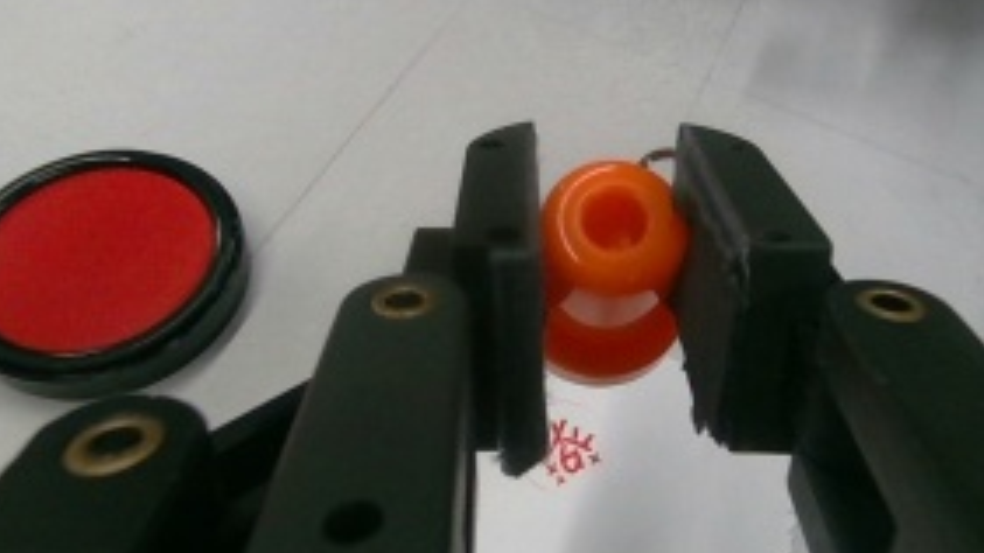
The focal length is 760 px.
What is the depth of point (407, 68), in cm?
25.4
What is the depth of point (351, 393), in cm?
6.2
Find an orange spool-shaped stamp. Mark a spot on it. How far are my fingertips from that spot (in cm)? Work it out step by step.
Where the fingertips would meet: at (587, 229), depth ~ 10.8 cm
Orange spool-shaped stamp: at (611, 222), depth ~ 10.1 cm
Ahead = object depth - fingertip depth = 10.1 - 10.8 = -0.7 cm
Right of the fingertips ~ 0.3 cm
Down from the fingertips ~ -0.1 cm
Distance = sqrt(ahead**2 + right**2 + down**2) = sqrt((-0.7)**2 + 0.3**2 + (-0.1)**2) = 0.8 cm
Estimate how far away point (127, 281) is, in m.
0.185
